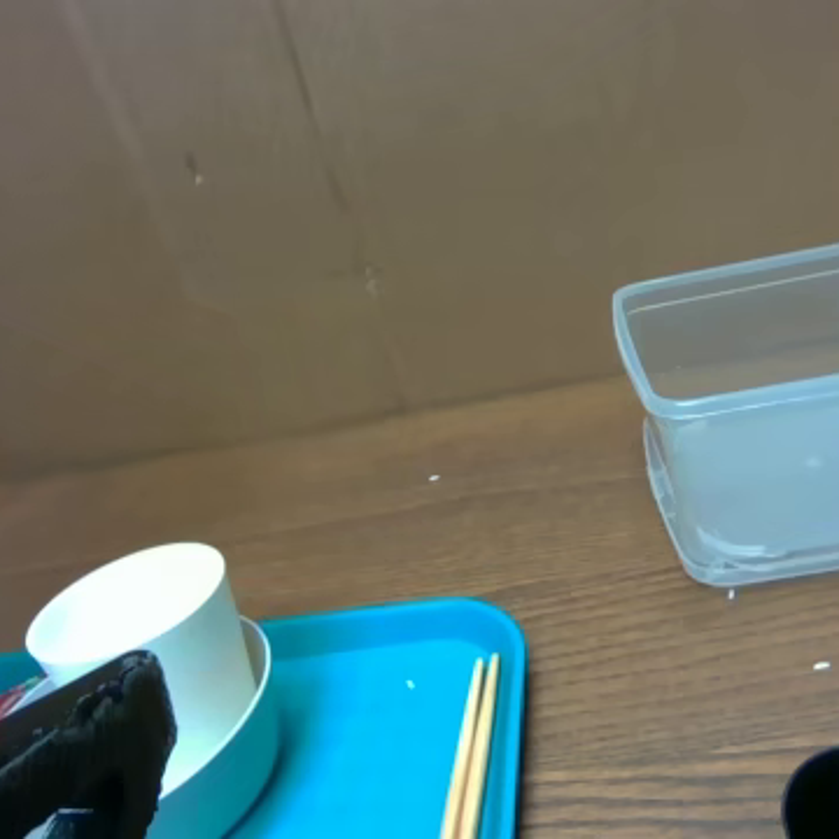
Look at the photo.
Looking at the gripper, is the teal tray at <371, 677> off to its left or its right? left
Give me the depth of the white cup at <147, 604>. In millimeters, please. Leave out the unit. 311
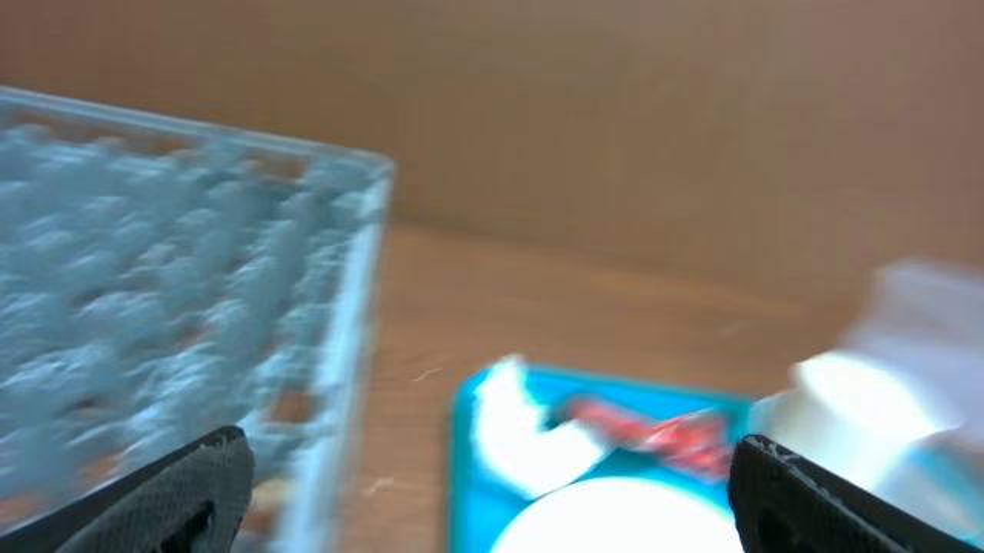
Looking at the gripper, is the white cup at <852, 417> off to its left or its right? right
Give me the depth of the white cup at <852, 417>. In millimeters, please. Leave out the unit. 302
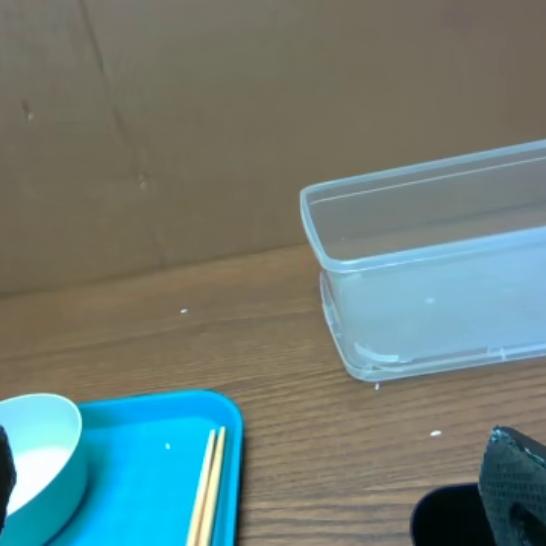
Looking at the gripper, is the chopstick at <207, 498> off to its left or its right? left
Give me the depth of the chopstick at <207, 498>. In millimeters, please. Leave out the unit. 301
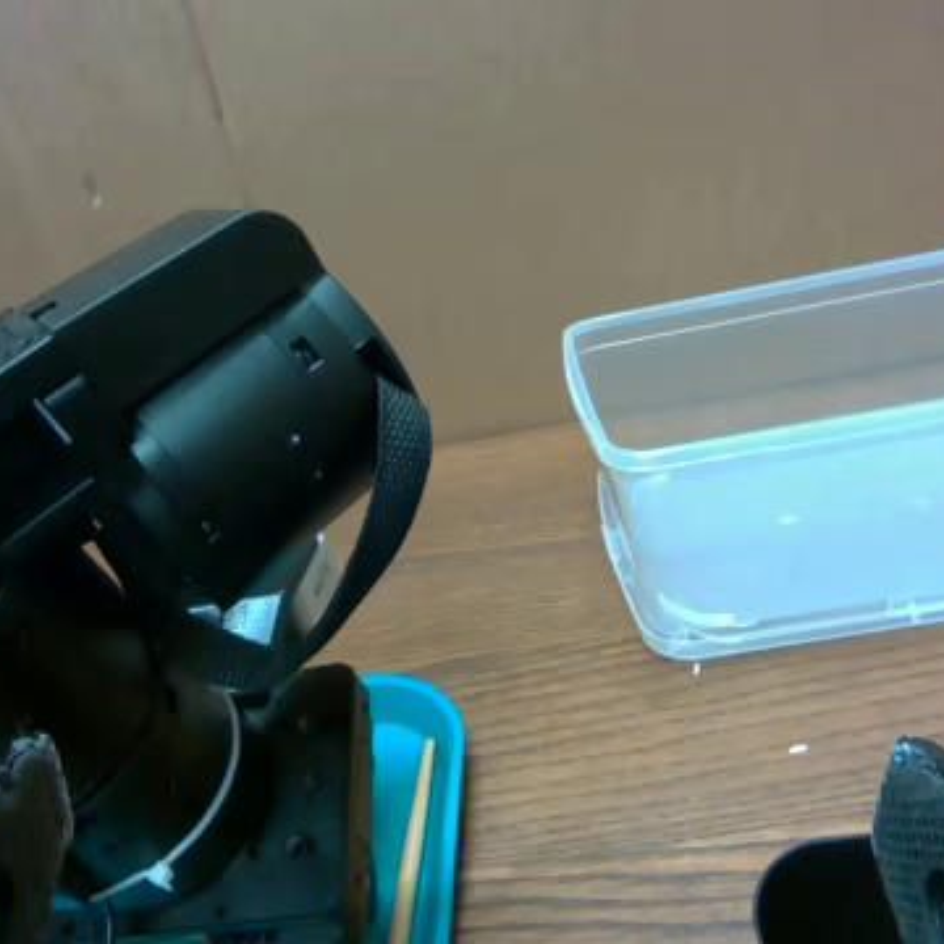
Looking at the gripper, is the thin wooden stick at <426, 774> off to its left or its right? left
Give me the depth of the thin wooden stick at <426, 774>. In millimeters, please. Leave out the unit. 335
